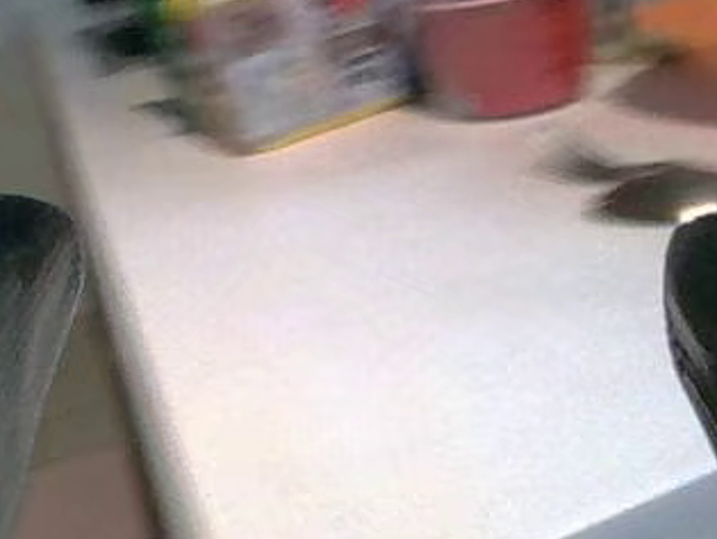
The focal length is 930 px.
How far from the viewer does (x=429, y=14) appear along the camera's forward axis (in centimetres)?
57.5

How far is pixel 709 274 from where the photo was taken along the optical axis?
0.314 ft

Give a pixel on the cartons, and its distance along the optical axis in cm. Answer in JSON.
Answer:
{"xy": [276, 30], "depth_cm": 59.9}

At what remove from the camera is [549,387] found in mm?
310

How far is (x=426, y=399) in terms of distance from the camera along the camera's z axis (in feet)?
1.04

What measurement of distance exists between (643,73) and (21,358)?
1.942 ft

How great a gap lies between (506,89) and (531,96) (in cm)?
1.6

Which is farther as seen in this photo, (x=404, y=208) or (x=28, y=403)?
(x=404, y=208)

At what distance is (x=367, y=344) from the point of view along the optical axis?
35.8 cm

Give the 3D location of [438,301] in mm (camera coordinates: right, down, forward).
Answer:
(31, 12, 378)

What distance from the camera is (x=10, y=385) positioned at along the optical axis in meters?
0.08

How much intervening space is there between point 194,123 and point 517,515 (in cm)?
52.7

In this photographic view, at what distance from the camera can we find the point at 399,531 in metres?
0.26

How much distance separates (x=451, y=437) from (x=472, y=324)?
0.07 m

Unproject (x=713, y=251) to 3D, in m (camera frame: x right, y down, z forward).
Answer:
(0.036, -0.002, 0.096)

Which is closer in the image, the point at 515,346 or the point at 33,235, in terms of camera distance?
the point at 33,235

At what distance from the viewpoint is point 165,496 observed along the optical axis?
0.995 feet

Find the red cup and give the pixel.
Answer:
(499, 35)
